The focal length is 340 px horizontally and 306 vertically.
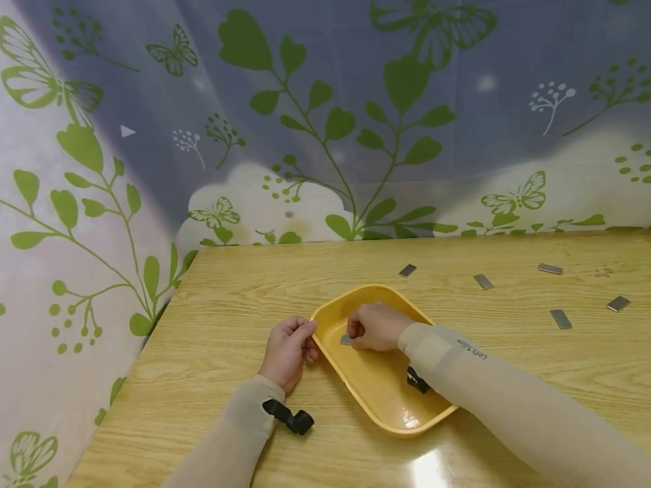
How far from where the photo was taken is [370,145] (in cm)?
56.4

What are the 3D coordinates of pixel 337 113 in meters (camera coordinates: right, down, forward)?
(0.020, -0.226, 0.531)

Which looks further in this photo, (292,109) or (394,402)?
(292,109)

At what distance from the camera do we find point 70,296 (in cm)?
46.6

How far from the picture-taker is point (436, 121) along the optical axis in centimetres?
52.9

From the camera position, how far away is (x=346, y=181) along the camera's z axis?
0.64 metres

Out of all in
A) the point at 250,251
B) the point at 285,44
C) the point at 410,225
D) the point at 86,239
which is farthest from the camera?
the point at 250,251

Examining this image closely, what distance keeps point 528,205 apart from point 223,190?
1.949ft

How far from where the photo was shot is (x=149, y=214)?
66.0 centimetres

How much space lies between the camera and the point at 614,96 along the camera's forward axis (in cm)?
47.9

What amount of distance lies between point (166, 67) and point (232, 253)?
0.43 m

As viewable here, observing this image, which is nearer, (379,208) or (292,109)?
(292,109)

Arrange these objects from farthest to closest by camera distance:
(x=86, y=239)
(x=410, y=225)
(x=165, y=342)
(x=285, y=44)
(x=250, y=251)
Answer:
(x=250, y=251)
(x=410, y=225)
(x=165, y=342)
(x=86, y=239)
(x=285, y=44)

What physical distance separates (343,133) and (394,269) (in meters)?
0.31

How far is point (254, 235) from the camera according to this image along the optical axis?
794mm

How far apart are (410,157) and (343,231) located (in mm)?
256

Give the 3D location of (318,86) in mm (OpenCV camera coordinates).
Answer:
(-10, -259, 504)

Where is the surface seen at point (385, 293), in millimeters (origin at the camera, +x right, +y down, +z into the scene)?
(100, 92, 567)

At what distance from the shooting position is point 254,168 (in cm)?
64.9

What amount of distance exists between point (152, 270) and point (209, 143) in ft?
0.96

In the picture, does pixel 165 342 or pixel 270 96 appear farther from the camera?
pixel 165 342

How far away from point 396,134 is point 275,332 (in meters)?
0.39

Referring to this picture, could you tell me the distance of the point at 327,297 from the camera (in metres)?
0.66
